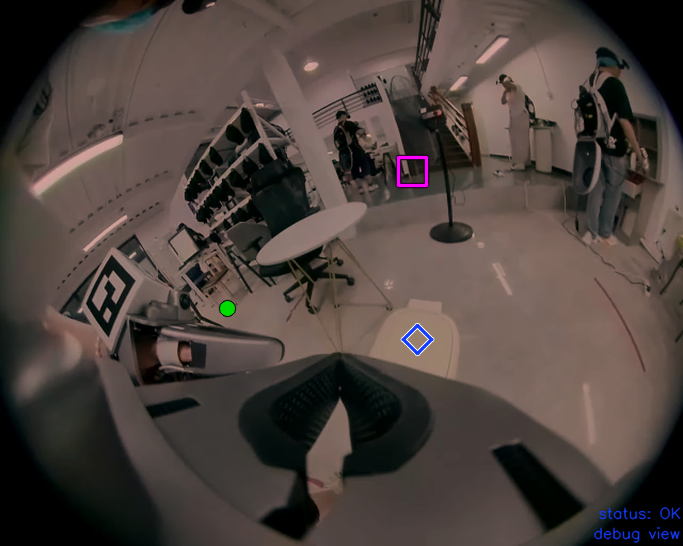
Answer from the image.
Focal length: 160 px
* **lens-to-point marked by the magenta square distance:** 9 ft.
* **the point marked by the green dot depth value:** 6 ft.
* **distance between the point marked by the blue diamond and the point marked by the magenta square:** 12 ft.
